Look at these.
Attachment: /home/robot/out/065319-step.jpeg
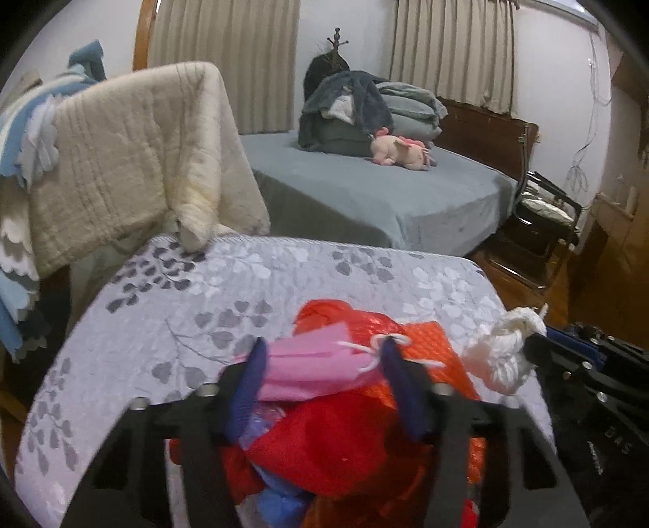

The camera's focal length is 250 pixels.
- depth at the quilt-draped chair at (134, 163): 27.3 cm
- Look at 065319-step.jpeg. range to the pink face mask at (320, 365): 11.2 cm
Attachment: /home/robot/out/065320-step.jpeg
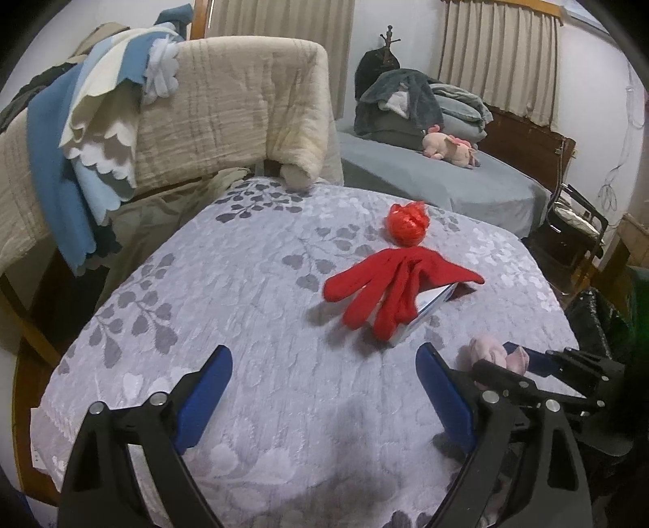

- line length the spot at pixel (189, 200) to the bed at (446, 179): 152.7 cm
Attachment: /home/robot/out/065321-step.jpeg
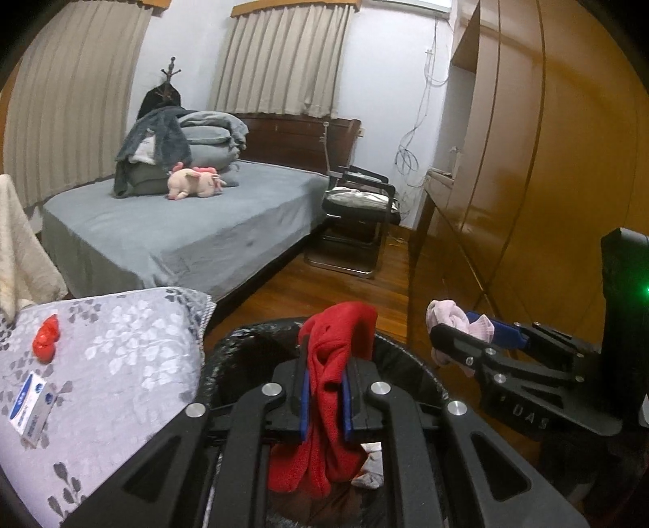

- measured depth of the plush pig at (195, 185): 107.1 cm
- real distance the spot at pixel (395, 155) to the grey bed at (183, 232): 199.8 cm
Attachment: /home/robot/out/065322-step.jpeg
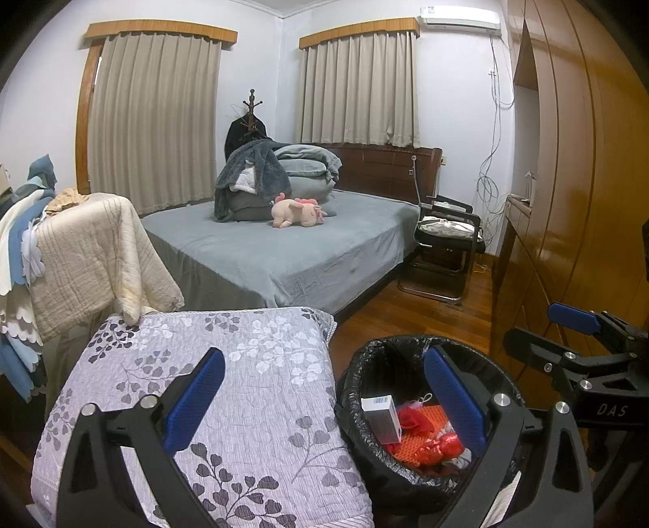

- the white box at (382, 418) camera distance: 34.7 cm
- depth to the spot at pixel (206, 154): 232.5 cm
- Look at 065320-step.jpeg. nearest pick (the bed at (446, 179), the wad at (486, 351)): The wad
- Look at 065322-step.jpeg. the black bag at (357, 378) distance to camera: 36.7 cm
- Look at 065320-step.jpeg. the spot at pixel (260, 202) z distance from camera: 37.3 cm
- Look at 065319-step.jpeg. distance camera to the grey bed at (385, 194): 67.5 cm
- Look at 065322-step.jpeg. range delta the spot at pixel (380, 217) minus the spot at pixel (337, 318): 30.6 cm
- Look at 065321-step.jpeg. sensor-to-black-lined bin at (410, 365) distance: 36.0 cm
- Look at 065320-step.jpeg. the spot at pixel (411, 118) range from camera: 112.6 cm
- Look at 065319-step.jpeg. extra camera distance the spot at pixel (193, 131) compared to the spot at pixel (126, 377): 11.9 cm
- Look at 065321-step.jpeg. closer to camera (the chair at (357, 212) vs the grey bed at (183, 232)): The grey bed
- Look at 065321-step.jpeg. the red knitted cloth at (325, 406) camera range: 8.7 cm
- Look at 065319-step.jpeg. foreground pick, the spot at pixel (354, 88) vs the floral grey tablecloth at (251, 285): The floral grey tablecloth at (251, 285)
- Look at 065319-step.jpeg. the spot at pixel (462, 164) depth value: 146.3 cm
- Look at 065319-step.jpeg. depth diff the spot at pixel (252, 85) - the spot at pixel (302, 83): -32.9 cm
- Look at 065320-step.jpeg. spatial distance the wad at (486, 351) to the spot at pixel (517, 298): 16.3 cm
